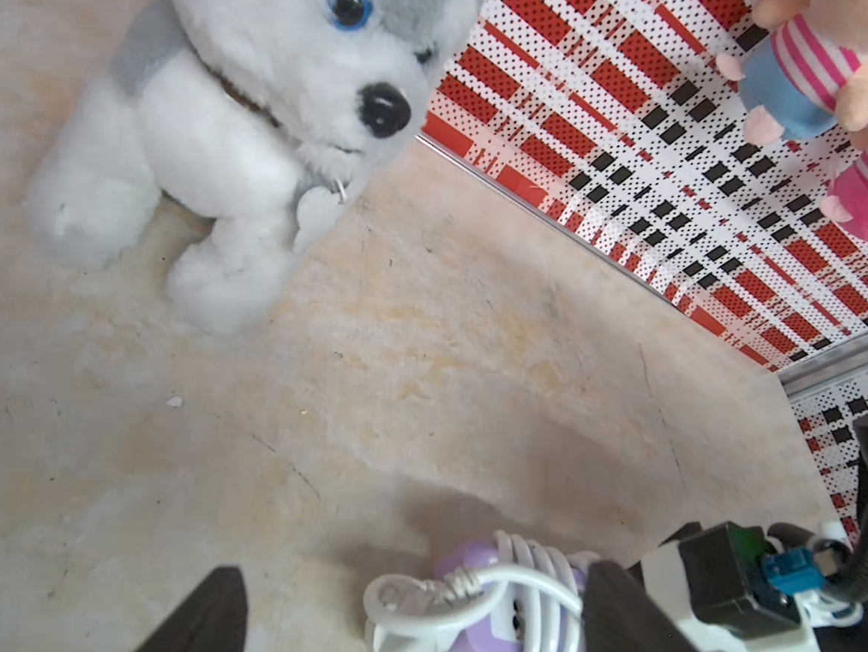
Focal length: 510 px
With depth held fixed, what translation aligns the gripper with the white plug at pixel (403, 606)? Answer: 4 millimetres to the left, 125 millimetres down
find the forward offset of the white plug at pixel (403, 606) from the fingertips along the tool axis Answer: around 81 millimetres
